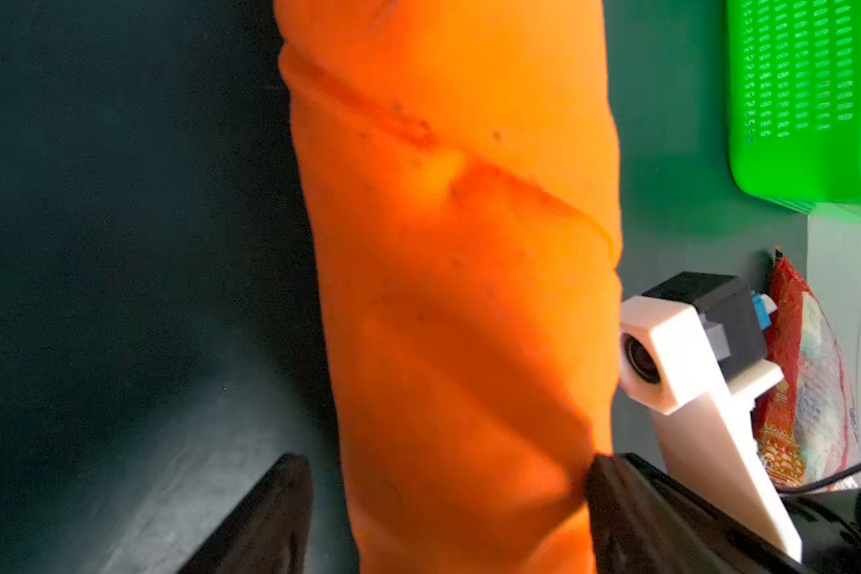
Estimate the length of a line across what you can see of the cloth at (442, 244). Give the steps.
Actual size ≈ 6.5 cm
Edges: (317, 259), (619, 224)
Apparent size = √((619 - 317)² + (259 - 224)²) = 304 px
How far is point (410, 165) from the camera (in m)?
0.081
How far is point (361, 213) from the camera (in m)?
0.086
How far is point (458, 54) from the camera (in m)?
0.077
